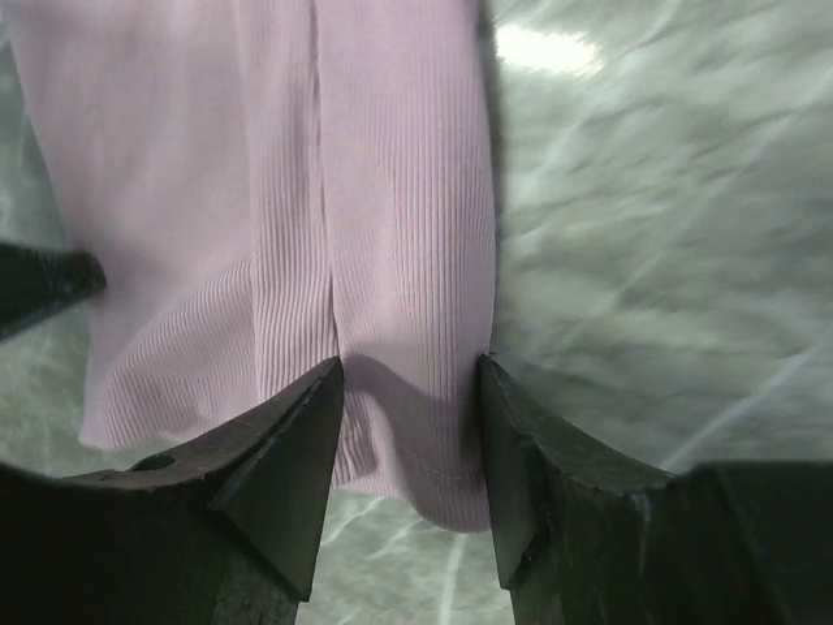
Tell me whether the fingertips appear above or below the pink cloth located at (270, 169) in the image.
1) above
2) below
2) below
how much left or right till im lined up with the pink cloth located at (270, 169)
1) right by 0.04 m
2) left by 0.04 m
2) left by 0.04 m
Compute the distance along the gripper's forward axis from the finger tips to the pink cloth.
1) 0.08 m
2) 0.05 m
2) 0.05 m
